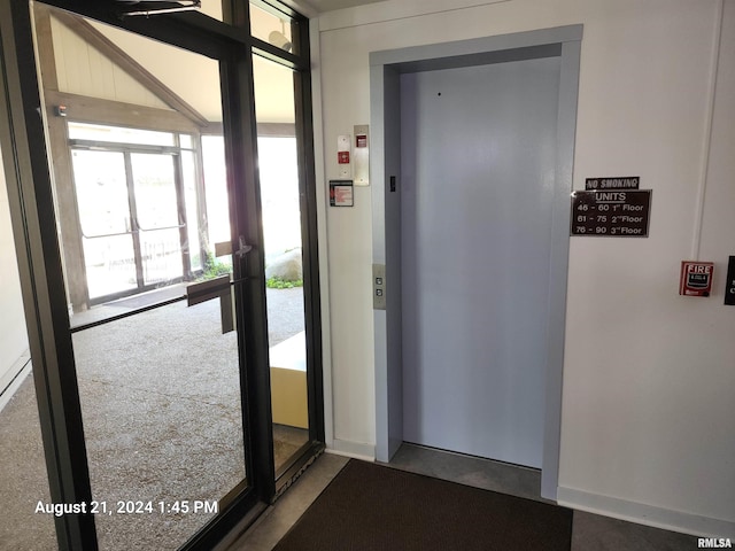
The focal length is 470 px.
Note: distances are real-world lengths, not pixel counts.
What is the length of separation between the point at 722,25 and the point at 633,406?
1606 mm

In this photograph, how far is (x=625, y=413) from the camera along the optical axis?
2.17 metres

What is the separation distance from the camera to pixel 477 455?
2738 millimetres

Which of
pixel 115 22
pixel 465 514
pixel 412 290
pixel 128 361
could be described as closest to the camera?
pixel 115 22

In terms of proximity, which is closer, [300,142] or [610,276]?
[610,276]

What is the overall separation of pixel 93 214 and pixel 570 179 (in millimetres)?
1900

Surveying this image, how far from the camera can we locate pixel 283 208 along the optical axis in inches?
98.1

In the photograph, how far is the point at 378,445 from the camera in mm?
2715

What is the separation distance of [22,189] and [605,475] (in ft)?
8.47

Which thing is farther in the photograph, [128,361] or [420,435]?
[420,435]

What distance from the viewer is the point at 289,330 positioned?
272cm

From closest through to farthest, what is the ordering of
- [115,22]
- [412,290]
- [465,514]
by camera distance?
[115,22]
[465,514]
[412,290]

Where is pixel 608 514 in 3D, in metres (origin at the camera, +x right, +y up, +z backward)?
(1.15, -1.14, -2.25)

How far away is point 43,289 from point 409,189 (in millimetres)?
1826

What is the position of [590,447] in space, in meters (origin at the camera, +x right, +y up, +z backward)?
(1.07, -0.82, -2.26)

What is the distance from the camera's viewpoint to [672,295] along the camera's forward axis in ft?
6.67

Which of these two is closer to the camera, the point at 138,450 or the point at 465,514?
the point at 138,450

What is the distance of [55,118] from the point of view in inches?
54.7

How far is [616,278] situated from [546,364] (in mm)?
532

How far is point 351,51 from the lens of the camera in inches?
96.3

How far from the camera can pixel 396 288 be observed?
8.83 ft

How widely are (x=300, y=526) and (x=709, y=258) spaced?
216 cm

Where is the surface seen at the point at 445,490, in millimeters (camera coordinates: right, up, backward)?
(403, -1120, -2451)
